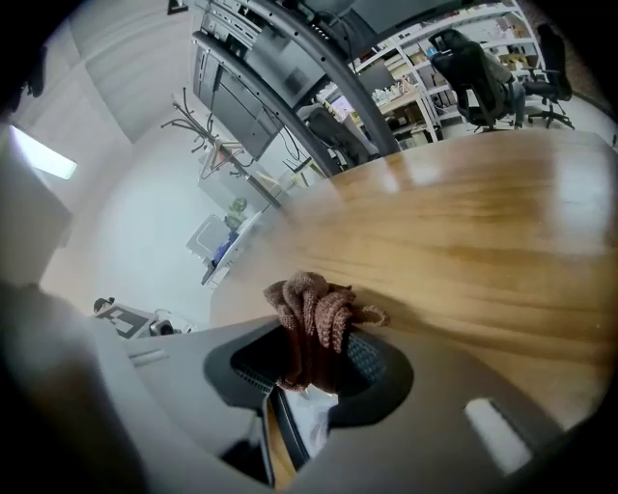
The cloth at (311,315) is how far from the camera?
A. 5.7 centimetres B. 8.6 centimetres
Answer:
B
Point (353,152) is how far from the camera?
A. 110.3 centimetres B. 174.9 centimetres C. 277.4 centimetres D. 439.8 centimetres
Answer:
A
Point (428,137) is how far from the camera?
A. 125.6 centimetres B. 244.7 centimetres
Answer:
A
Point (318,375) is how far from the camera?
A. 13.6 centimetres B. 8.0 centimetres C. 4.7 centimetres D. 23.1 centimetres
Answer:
B
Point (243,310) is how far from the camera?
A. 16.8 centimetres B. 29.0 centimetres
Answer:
B
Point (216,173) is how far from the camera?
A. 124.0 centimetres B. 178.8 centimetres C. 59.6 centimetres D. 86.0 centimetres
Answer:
A
